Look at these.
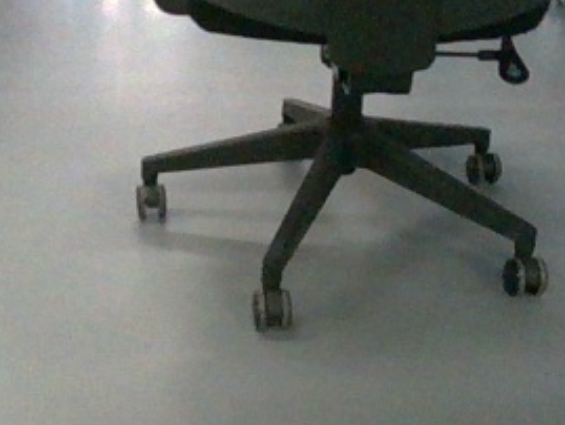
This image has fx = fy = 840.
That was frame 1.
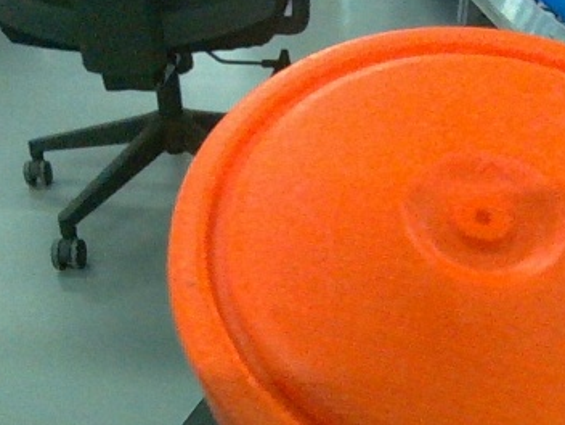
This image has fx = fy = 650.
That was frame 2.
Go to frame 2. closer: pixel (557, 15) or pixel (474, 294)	Pixel (474, 294).
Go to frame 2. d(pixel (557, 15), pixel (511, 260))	1.4 metres.
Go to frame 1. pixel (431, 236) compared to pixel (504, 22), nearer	Pixel (504, 22).
